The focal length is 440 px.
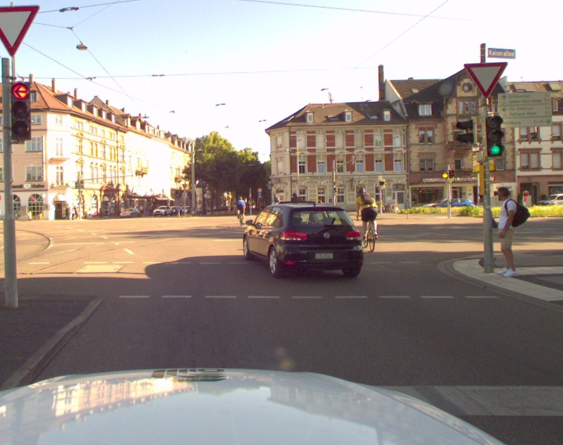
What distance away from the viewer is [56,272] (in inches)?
334

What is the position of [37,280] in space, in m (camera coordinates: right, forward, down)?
(-4.57, 7.59, 1.10)

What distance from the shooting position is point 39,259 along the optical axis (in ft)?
34.7

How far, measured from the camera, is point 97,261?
10.2m

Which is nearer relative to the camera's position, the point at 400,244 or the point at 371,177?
the point at 400,244

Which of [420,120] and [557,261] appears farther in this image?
[420,120]

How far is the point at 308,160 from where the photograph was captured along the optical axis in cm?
5943

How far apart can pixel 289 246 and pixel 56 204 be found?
55.9 meters

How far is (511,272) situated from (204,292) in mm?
6004

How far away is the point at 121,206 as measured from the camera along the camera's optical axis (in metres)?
70.0

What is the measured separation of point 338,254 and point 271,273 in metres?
1.52

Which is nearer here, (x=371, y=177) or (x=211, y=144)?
(x=371, y=177)

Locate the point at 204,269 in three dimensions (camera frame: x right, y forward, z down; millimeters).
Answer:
(-1733, 9556, 1011)

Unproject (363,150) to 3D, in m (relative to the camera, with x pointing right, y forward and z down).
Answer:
(9.82, 60.56, -9.19)

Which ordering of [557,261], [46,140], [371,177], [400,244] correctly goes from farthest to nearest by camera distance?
[371,177]
[46,140]
[400,244]
[557,261]

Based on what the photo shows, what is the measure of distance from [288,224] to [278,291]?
1454 mm

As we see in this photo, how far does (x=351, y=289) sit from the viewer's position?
26.5 ft

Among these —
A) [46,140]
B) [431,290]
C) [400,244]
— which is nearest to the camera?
[431,290]

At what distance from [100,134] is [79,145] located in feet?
22.5

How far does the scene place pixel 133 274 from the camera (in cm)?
861

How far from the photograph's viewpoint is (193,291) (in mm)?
7392

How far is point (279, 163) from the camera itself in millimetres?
60148

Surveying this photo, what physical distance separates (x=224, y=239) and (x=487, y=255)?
835cm
